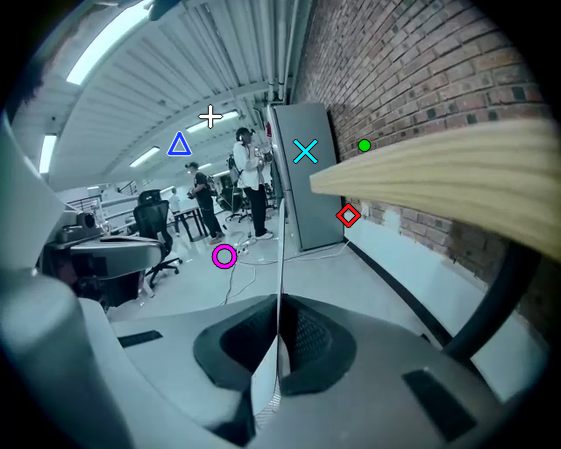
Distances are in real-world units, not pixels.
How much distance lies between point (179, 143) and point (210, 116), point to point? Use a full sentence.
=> The distance from point (179, 143) to point (210, 116) is 1.50m.
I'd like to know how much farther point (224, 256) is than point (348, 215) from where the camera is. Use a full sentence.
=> The depth offset of point (224, 256) relative to point (348, 215) is 0.43m.
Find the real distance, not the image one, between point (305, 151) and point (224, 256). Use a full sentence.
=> Point (224, 256) lies at a distance from point (305, 151) of about 1.61m.
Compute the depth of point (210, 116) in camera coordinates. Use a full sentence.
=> The distance between the camera and point (210, 116) comes out to 2.38m.
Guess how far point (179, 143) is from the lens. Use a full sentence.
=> The distance between the camera and point (179, 143) comes out to 2.97m.
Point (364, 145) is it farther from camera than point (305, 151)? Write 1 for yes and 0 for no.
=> 0
